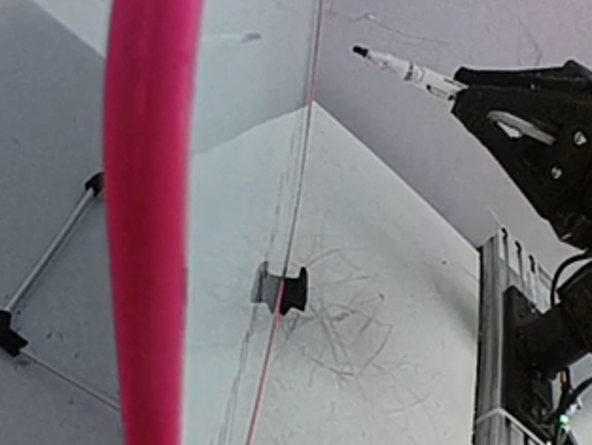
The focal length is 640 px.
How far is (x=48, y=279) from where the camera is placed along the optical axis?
1.147 ft

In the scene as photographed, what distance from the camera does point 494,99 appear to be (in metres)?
0.30

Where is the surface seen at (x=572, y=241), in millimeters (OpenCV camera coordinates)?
(142, 10, 310)

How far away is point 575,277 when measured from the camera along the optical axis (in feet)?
1.95

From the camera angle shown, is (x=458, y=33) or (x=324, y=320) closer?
(x=324, y=320)

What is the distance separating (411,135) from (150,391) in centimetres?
72.5

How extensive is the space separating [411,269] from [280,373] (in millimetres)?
250

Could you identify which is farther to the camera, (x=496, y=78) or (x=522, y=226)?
(x=522, y=226)

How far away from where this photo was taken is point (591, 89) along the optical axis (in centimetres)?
30.3

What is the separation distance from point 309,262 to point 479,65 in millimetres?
335

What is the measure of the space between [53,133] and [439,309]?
0.40m

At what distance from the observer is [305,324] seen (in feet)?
1.57

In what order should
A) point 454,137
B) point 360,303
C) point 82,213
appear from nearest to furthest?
point 82,213 < point 360,303 < point 454,137

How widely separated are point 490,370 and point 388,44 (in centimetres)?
36.9

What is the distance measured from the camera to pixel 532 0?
653mm

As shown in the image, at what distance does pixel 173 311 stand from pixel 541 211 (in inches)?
11.50

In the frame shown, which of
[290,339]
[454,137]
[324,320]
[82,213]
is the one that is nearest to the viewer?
[82,213]

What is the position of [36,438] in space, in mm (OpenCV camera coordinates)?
(-124, 108, 286)

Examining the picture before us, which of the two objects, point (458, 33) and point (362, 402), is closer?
point (362, 402)

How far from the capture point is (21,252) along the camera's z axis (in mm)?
348

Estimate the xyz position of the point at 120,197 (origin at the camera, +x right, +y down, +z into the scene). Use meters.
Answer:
(-0.015, -0.002, 0.052)

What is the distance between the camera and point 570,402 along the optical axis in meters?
0.63

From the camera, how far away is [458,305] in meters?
0.66
